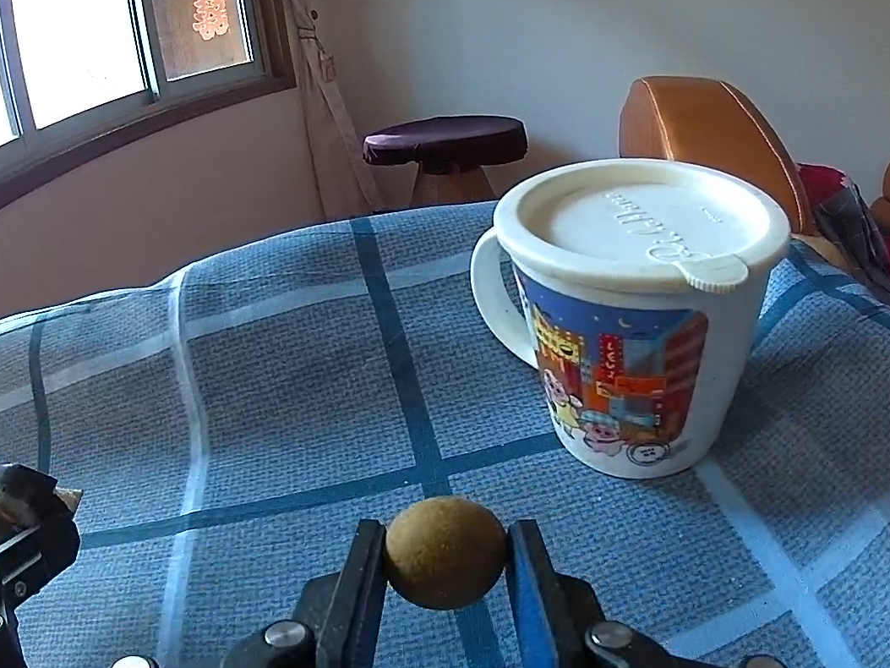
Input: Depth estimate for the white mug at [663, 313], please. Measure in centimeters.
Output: Roughly 12.9 cm.
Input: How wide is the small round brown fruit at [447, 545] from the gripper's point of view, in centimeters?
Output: roughly 2.6 cm
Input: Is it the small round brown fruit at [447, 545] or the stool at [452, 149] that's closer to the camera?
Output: That's the small round brown fruit.
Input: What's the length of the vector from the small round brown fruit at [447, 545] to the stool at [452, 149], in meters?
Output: They're about 1.778 m apart.
